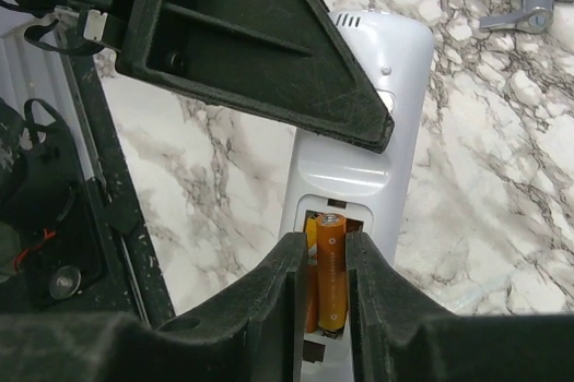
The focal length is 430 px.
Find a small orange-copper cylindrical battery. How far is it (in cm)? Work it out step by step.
Location: (331, 223)
Opposite edges: (331, 214), (333, 329)
Span in pixels = sqrt((333 - 331)^2 + (329 - 214)^2) = 115 px
True span: about 4.2 cm
Depth = focal length * true span / span in pixels = 430 * 4.2 / 115 = 15.7 cm
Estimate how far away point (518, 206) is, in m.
0.346
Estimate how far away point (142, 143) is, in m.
0.438
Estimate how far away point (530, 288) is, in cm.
31.9
